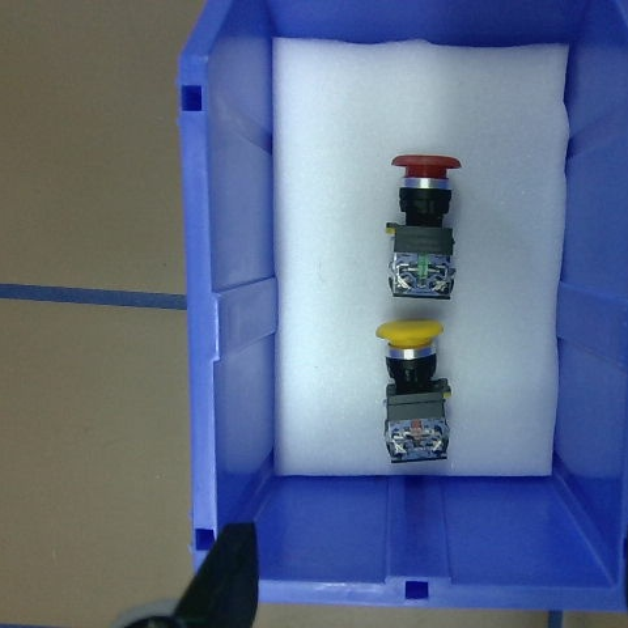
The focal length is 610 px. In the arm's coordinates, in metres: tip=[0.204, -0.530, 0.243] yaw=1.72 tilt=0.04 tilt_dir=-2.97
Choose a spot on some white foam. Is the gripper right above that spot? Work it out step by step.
White foam: at (357, 105)
Where the gripper would land: (424, 394)
Gap right in the picture ≈ -0.036 m
Gap up in the picture ≈ 0.166 m
Picture right, in the arm's axes = (cos(yaw), sin(yaw)) = (cos(1.72), sin(1.72)) = (-0.149, 0.989)
Picture up, in the arm's axes = (-sin(yaw), cos(yaw)) = (-0.989, -0.149)
Move = gap right * picture right + gap up * picture up = -0.036 * (-0.149, 0.989) + 0.166 * (-0.989, -0.149) = (-0.159, -0.060) m
Target = tip + move = (0.204, -0.530) + (-0.159, -0.060) = (0.045, -0.590) m
Distance to move = sqrt((-0.159)^2 + (-0.060)^2) = 0.170 m
Lined up (within 0.02 m)? 0.170 >= 0.02, so no
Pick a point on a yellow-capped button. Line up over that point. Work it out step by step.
Yellow-capped button: at (403, 334)
Where the gripper would land: (424, 394)
Gap right in the picture ≈ -0.011 m
Gap up in the picture ≈ 0.034 m
Picture right, in the arm's axes = (cos(yaw), sin(yaw)) = (cos(1.72), sin(1.72)) = (-0.149, 0.989)
Picture up, in the arm's axes = (-sin(yaw), cos(yaw)) = (-0.989, -0.149)
Move = gap right * picture right + gap up * picture up = -0.011 * (-0.149, 0.989) + 0.034 * (-0.989, -0.149) = (-0.032, -0.016) m
Target = tip + move = (0.204, -0.530) + (-0.032, -0.016) = (0.172, -0.546) m
Distance to move = sqrt((-0.032)^2 + (-0.016)^2) = 0.036 m
Lined up before moving (within 0.02 m)? 0.036 >= 0.02, so no
